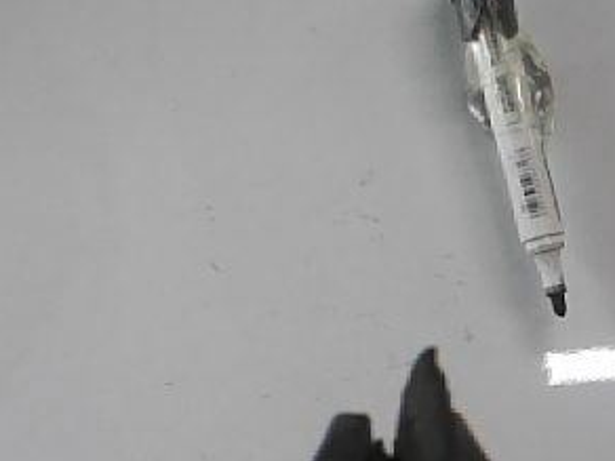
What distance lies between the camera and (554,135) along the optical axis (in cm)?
35.7

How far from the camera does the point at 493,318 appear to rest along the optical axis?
13.70 inches

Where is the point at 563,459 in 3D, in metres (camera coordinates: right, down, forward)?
(0.085, 0.076, 0.335)

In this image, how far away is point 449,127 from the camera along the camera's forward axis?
36.4 centimetres

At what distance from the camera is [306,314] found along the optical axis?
0.358 m

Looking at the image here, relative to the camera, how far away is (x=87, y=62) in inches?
15.37

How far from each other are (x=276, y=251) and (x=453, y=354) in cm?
7.2

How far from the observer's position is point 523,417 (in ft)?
1.114

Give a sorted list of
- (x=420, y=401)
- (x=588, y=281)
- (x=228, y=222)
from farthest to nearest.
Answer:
(x=228, y=222)
(x=588, y=281)
(x=420, y=401)

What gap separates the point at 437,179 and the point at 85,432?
149mm

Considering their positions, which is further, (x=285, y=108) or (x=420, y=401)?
(x=285, y=108)

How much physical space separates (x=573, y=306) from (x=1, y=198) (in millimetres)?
207

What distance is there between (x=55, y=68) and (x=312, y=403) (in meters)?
0.156

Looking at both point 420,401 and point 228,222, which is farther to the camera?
point 228,222

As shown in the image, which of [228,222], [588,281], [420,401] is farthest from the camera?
[228,222]

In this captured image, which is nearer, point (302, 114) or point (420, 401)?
point (420, 401)

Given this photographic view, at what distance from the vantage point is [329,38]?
0.378 meters

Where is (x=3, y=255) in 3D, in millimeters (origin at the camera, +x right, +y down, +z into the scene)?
(-107, 9, 380)

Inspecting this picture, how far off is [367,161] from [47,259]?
0.390 ft

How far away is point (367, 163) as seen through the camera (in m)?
0.366

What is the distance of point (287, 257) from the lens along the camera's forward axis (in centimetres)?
36.4

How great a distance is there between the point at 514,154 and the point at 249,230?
0.098 m

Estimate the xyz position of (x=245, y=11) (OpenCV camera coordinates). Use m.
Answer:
(-0.022, -0.080, 0.385)
